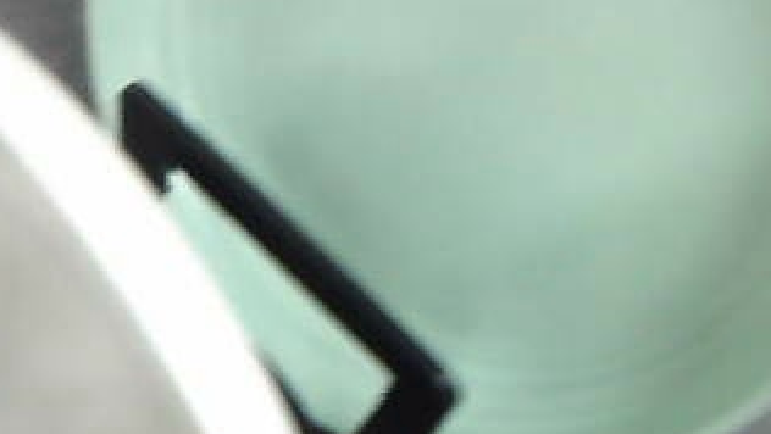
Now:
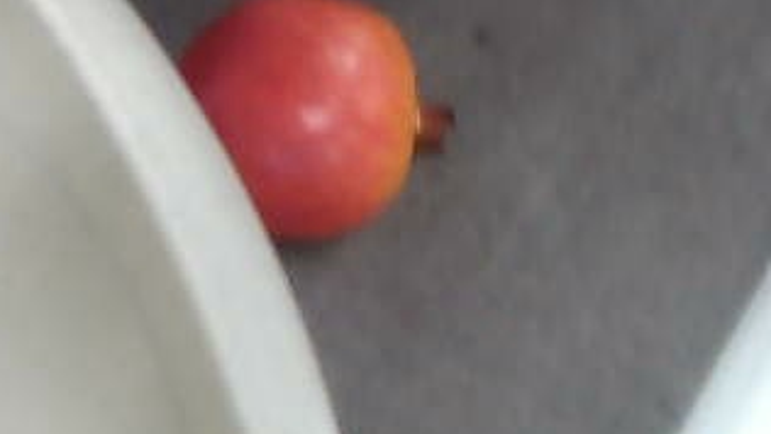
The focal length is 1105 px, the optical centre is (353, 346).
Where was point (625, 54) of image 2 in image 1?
out of view
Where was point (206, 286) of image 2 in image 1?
moved
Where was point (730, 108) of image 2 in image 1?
out of view
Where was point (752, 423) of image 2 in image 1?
out of view
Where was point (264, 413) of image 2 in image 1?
moved
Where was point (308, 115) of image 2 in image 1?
out of view
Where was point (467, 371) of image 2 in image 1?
out of view
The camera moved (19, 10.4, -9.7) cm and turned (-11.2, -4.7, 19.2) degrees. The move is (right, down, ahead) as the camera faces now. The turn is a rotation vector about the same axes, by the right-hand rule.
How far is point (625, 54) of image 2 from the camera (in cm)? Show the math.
Same point in image 1: out of view, so can't triangulate
Depth by eye: about 40.0 cm
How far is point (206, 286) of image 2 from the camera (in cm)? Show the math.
Same point in image 1: it moved, so can't triangulate
Depth by eye: about 8.6 cm
